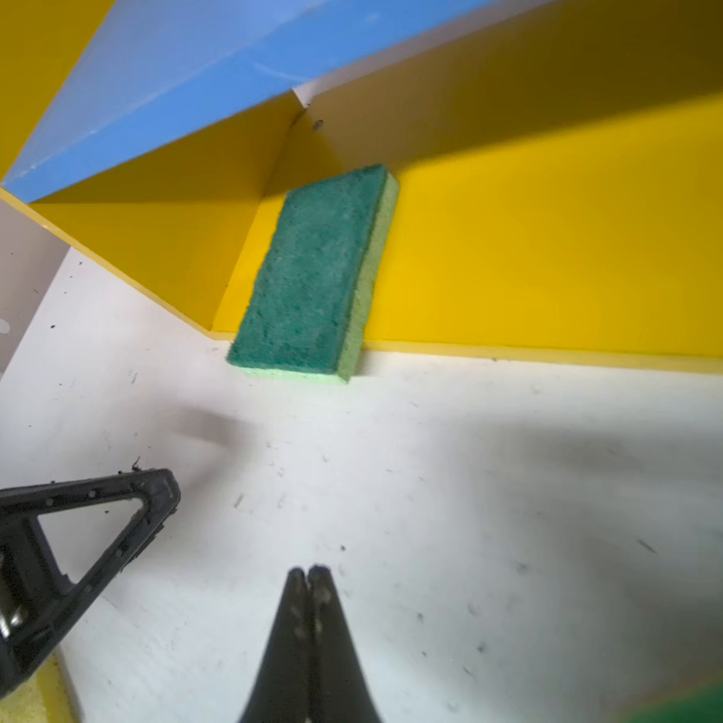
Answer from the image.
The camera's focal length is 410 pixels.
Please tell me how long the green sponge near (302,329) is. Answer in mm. 115 mm.
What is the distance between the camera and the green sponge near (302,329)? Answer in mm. 203 mm.
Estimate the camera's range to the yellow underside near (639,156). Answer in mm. 163 mm.
